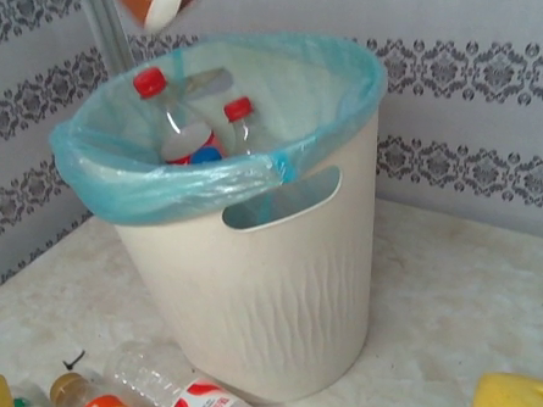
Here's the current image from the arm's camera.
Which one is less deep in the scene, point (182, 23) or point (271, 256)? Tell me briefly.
Closer: point (271, 256)
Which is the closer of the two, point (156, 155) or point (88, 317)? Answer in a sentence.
It looks like point (156, 155) is nearer.
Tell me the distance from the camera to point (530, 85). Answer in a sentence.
Its depth is about 54.8 centimeters.
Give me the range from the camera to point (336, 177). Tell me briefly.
Close to 35.7 centimeters.
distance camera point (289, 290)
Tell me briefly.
37.6 centimeters or so.
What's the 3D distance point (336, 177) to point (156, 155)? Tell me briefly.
Best guess: 19.6 centimeters.
